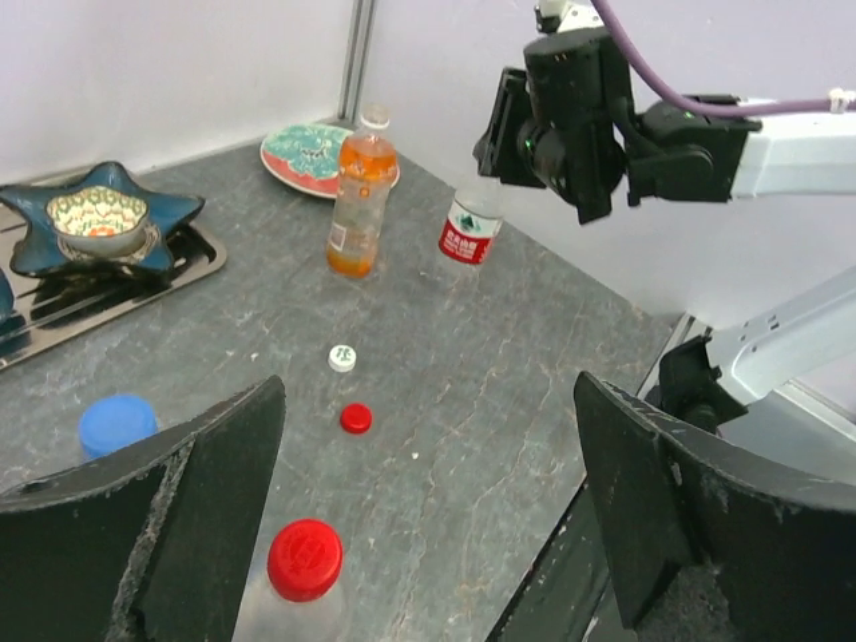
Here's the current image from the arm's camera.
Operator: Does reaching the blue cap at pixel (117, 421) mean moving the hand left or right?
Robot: left
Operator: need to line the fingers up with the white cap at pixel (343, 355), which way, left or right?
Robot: left
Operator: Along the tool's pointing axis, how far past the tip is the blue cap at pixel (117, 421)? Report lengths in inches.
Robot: ~1.6 inches
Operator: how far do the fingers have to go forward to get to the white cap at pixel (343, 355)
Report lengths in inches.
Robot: ~10.4 inches
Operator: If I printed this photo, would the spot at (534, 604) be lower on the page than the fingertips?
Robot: yes
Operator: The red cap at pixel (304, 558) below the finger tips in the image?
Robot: yes
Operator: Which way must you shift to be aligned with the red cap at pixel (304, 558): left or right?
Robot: left
